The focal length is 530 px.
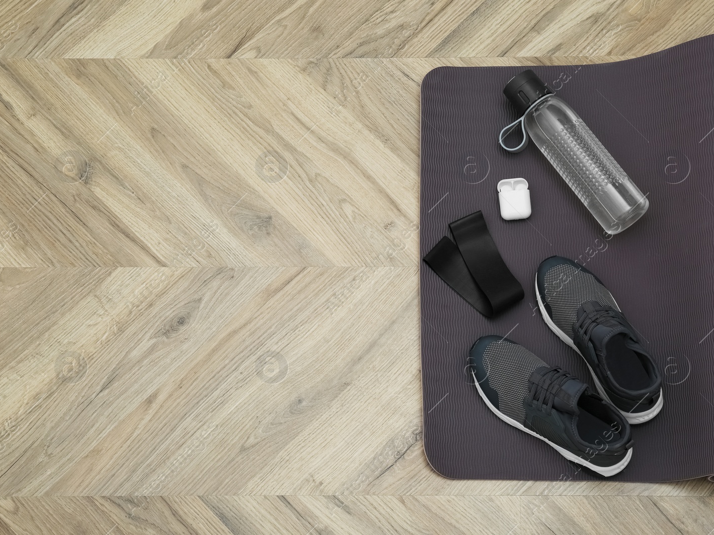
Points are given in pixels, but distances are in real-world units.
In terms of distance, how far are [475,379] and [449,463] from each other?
17 cm

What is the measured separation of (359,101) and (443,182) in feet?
0.84

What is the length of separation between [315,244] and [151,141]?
425 millimetres

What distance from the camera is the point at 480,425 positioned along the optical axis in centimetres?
102

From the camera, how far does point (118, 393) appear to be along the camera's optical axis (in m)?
1.09

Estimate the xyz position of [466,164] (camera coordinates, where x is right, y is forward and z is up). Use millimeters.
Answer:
(230, 1101, 214)

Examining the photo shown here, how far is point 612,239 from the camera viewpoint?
1.05m

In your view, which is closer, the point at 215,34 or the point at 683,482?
the point at 683,482

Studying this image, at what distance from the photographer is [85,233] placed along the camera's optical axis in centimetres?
114

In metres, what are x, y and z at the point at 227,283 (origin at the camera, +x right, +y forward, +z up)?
(-0.27, 1.11, -0.03)

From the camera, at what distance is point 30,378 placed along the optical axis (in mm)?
1102

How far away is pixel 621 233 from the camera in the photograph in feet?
3.46

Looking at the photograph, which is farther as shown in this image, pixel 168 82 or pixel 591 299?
pixel 168 82

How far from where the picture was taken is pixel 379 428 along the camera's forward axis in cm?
104

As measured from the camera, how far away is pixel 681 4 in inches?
44.4

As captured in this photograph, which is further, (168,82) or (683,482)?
(168,82)

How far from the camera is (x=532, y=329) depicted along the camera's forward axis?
3.45 ft

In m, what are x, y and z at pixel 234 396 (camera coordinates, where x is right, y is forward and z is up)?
(-0.25, 1.07, -0.26)

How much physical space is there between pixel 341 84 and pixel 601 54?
1.86 feet

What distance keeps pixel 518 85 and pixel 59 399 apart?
1.12 meters

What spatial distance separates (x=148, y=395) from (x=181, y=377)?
0.07 metres
